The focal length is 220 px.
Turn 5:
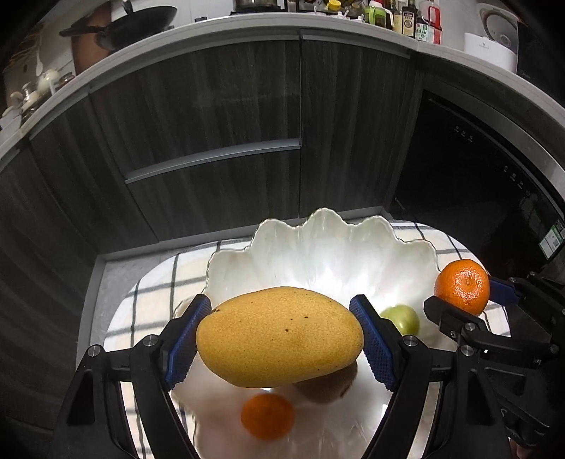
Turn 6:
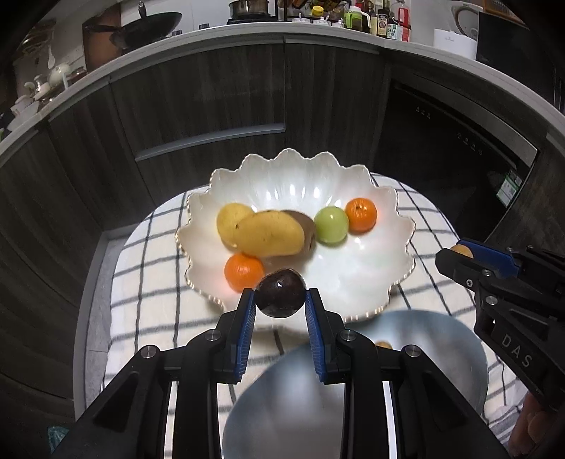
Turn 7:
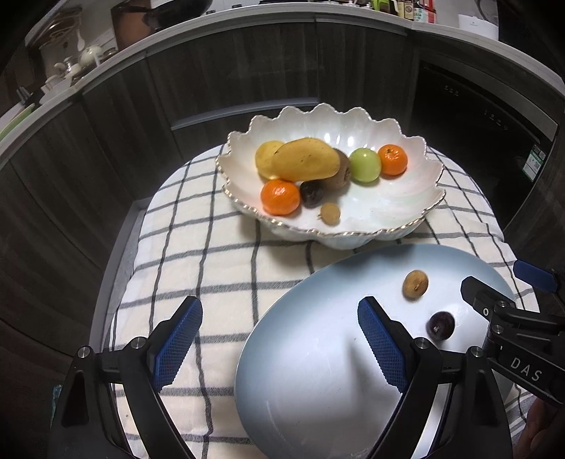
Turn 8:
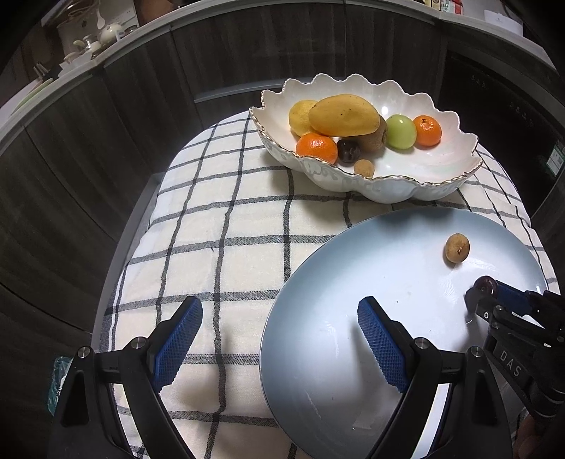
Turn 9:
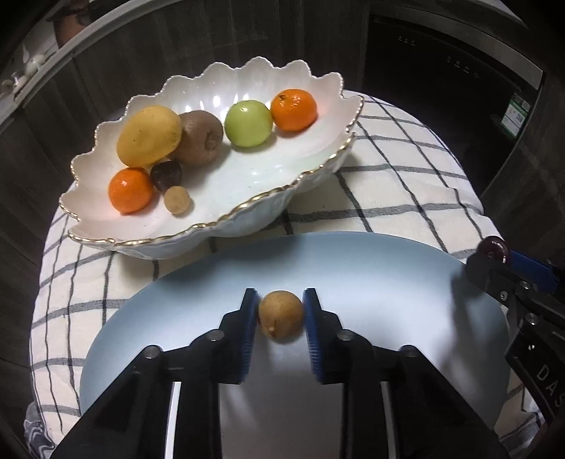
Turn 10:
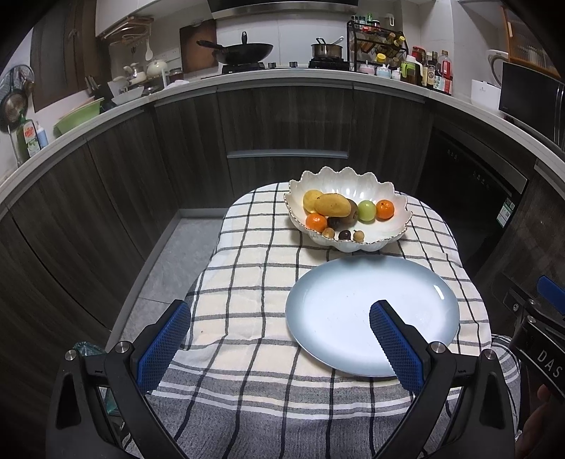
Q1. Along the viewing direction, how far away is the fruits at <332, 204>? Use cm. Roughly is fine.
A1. 43

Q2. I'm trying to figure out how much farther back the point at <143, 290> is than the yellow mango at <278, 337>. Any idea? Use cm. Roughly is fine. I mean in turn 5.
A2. 17

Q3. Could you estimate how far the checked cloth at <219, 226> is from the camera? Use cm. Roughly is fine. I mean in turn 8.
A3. 22

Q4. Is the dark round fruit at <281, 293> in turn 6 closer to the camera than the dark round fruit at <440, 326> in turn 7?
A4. yes

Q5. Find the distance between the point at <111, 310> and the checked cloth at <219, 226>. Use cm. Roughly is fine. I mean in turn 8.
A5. 15

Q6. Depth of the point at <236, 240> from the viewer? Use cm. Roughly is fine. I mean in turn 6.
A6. 24

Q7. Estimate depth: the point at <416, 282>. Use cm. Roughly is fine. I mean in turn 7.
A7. 17

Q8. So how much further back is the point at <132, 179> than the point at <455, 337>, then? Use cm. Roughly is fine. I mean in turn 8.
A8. 73

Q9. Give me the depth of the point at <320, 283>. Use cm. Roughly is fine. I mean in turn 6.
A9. 26

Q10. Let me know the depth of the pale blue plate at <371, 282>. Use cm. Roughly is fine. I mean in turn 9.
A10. 13

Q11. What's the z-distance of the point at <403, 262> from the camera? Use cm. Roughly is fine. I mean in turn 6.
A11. 21

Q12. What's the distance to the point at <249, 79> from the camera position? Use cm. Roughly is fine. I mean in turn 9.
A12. 23

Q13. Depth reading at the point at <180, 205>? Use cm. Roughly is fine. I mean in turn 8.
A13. 24

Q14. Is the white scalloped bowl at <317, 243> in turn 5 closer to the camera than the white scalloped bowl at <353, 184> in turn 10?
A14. yes

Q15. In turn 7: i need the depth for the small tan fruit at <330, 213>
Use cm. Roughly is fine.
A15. 24

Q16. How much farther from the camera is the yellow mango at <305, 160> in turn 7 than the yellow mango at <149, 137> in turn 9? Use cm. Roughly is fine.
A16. 9

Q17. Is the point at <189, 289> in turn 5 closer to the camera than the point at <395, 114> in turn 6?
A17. yes

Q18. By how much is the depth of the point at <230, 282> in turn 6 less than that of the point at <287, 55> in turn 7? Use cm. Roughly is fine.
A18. 31

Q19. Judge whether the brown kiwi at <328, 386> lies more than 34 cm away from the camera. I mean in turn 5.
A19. no

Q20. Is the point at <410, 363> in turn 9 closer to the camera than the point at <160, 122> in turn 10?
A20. yes

